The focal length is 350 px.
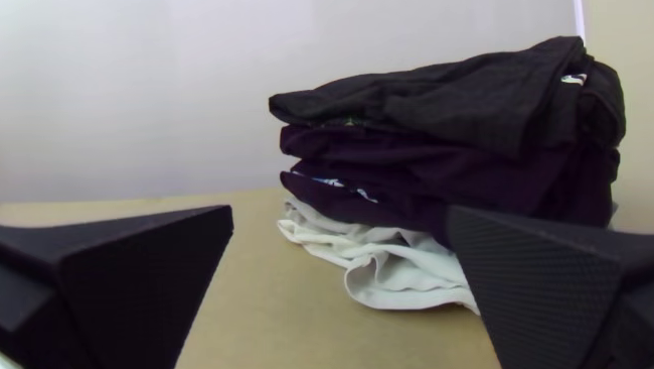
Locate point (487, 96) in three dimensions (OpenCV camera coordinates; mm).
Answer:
(114, -60, 221)

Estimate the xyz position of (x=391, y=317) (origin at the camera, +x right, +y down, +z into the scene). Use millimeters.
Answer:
(51, 110, 267)

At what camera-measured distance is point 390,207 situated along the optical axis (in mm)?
298

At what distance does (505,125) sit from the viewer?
0.630ft

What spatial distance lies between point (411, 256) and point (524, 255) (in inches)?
8.69

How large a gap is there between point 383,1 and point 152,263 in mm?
641

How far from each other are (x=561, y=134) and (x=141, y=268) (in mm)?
220

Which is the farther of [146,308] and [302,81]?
[302,81]

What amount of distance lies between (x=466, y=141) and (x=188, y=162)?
63.1 centimetres

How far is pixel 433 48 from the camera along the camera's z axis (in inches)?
23.96

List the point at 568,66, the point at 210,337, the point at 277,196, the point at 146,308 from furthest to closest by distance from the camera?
the point at 277,196 > the point at 210,337 > the point at 568,66 > the point at 146,308

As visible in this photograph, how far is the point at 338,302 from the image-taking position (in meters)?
0.297

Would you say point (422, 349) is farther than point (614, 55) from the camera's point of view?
No

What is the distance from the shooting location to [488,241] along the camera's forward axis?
0.083 meters

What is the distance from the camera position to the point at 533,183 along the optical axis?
0.196m

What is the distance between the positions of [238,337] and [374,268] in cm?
13.1

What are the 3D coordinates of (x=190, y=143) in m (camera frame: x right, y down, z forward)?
(-0.291, -0.079, 0.695)

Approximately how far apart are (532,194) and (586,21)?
67.9 centimetres

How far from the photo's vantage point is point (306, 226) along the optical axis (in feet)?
1.266

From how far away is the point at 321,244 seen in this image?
0.370 meters

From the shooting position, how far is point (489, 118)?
0.660 feet

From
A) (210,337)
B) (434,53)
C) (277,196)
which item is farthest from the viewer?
(434,53)

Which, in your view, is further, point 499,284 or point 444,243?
point 444,243
